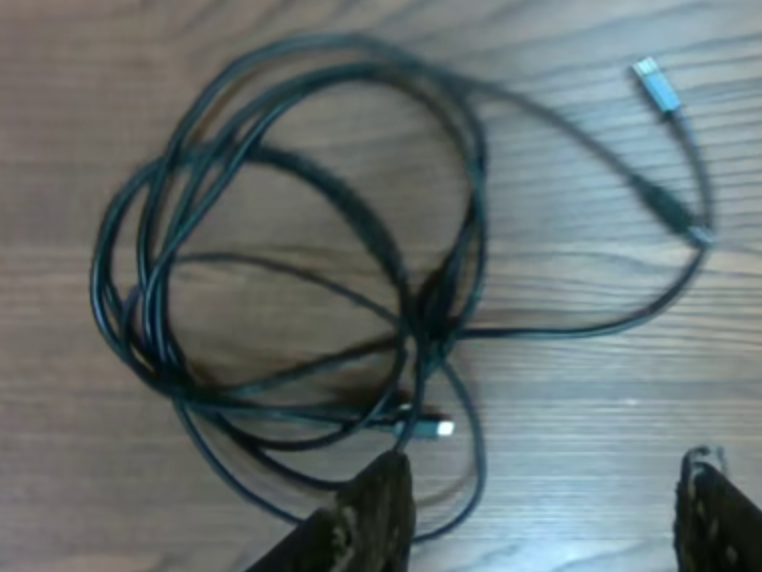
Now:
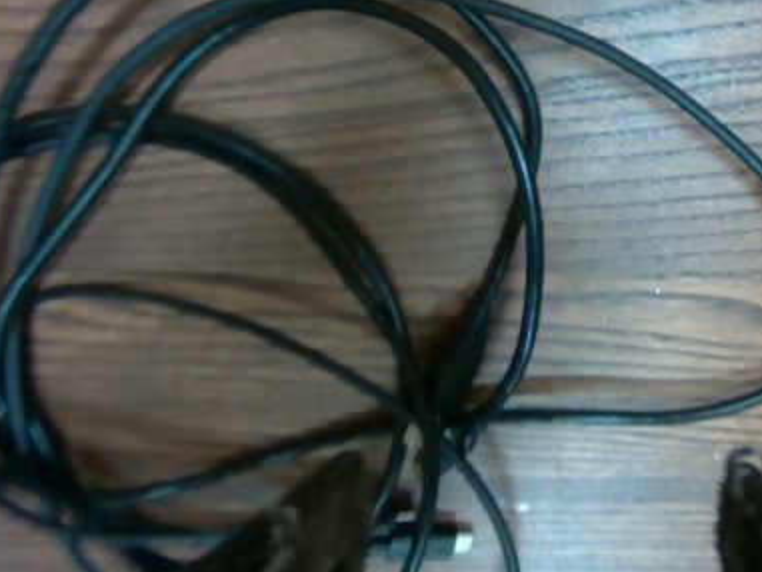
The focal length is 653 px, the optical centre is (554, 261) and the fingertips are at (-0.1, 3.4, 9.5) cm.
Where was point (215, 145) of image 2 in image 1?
[286, 163]
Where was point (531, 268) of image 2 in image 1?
[481, 238]
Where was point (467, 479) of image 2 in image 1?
[448, 379]
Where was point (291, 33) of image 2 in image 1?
[333, 95]
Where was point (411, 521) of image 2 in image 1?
[407, 409]
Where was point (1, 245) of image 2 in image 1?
[155, 230]
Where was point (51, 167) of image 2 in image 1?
[188, 180]
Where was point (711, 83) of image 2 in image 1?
[590, 117]
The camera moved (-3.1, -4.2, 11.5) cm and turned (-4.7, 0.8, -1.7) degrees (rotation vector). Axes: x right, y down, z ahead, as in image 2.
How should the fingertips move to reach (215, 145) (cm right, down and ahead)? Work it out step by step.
Match in image 1: (286, 163)
Lens distortion: small
Corrected for the turn = (286, 163) rotated by (4.7, -0.8, 1.7) degrees = (275, 98)
Parallax in x = 275 - 215 = 60 px
Pixels from centre = 275 - 554 = -279 px
Depth = (focal length · move right - pixels from centre · move ahead) / parallax = (653 · (-3.1) - (-279) · 11.5) / 60 = (-2024.3 - (-3208.5)) / 60 = 1184.2 / 60 = 19.7 cm
Right of the camera = (x - centre x) · depth / focal length = (215 - 554) · 19.7 / 653 = -10.2 cm
Down from the camera = (y - centre y) · depth / focal length = (145 - 261) · 19.7 / 653 = -3.5 cm
Offset = (right, down, depth) - fingertips = (-10.2, -3.5, 19.7) - (-0.1, 3.4, 9.5) = (-10.1, -6.9, 10.2) cm
Between the fingers? no
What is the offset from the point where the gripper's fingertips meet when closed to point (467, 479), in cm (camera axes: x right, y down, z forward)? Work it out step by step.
Match in image 1: (448, 379)
Lens distortion: small
Corrected for the turn = (448, 379) rotated by (4.7, -0.8, 1.7) degrees = (437, 321)
Parallax in y = 321 - 479 = -158 px
Pixels from centre = 321 - 261 = 60 px
Depth = (focal length · move down - pixels from centre · move ahead) / parallax = (653 · (-4.2) - 60 · 11.5) / (-158) = (-2742.6 - 690) / (-158) = -3432.6 / (-158) = 21.7 cm
Right of the camera = (x - centre x) · depth / focal length = (467 - 554) · 21.7 / 653 = -2.9 cm
Down from the camera = (y - centre y) · depth / focal length = (479 - 261) · 21.7 / 653 = 7.2 cm
Offset = (right, down, depth) - fingertips = (-2.9, 7.2, 21.7) - (-0.1, 3.4, 9.5) = (-2.8, 3.8, 12.2) cm
Between the fingers? no
